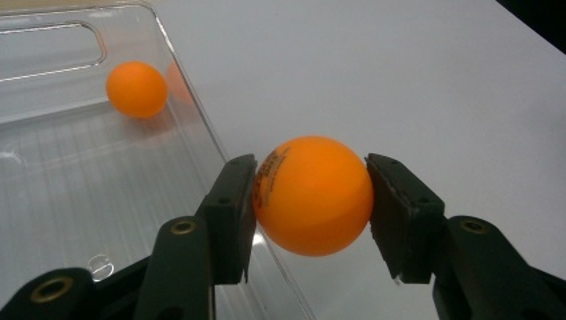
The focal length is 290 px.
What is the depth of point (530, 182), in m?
0.285
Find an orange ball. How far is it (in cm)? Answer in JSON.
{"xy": [311, 195], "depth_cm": 7.0}
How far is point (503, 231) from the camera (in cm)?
24.9
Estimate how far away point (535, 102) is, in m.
0.357
